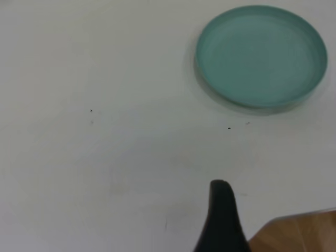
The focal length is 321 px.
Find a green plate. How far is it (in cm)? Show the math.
Pixel: (261, 55)
Endpoints: (195, 47), (324, 73)
Apparent size = √((324 − 195)² + (73 − 47)²) = 132 px
Actual size ≈ 20.1 cm
Depth = focal length × actual size ÷ apparent size = 321 × 20.1 ÷ 132 = 48.9 cm
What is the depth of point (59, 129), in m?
0.48
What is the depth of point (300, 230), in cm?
40.6
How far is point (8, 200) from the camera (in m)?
0.44
